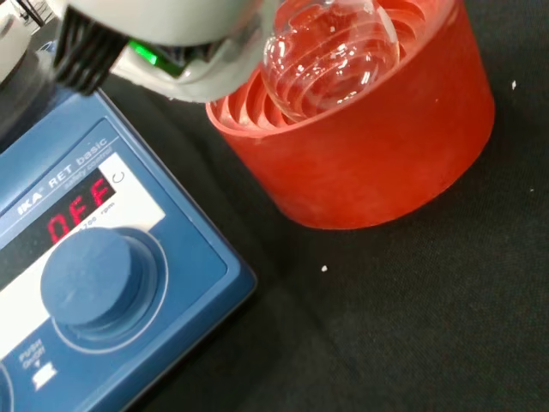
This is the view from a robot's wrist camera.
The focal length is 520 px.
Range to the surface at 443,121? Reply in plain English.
Depth: 6.4 inches.

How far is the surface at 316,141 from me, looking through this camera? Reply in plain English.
Maybe 6.1 inches.

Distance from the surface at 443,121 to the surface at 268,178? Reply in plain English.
2.3 inches or so.

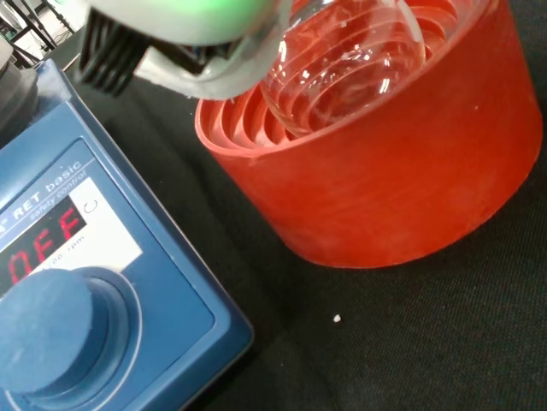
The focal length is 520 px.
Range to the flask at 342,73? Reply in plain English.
Depth: 6.0 inches.

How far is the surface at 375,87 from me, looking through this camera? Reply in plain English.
Maybe 5.9 inches.

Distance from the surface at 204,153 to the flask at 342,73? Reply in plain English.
4.5 inches or so.

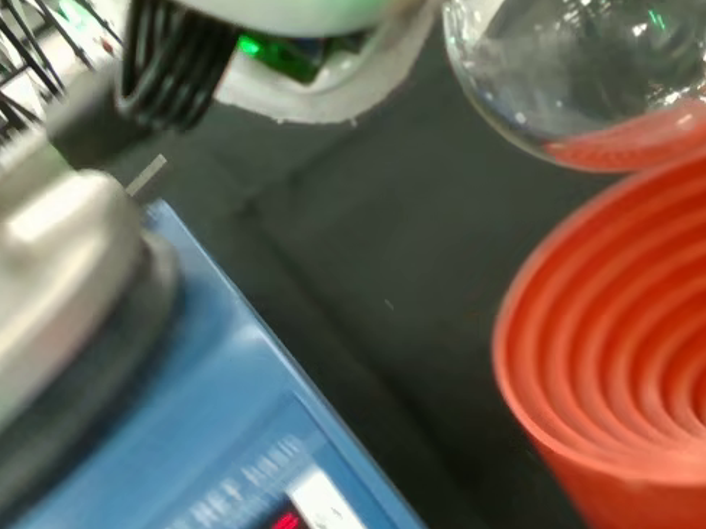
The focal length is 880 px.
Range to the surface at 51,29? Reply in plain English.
Depth: 175.6 inches.

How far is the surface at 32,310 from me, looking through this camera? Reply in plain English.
Maybe 8.8 inches.

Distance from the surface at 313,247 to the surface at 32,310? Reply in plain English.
6.8 inches or so.

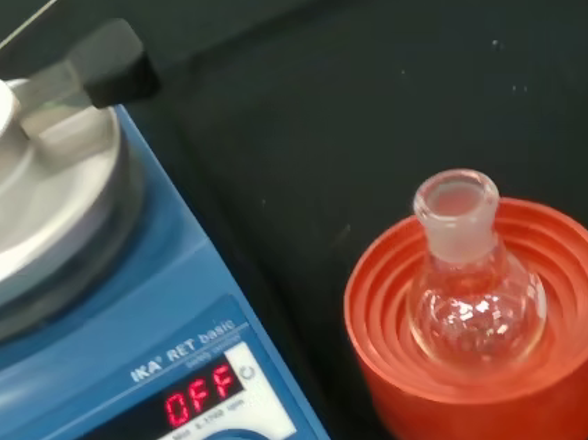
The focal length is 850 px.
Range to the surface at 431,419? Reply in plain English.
Depth: 11.4 inches.

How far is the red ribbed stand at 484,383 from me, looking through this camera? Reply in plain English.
Maybe 11.2 inches.

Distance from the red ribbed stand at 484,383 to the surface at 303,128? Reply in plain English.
8.9 inches or so.

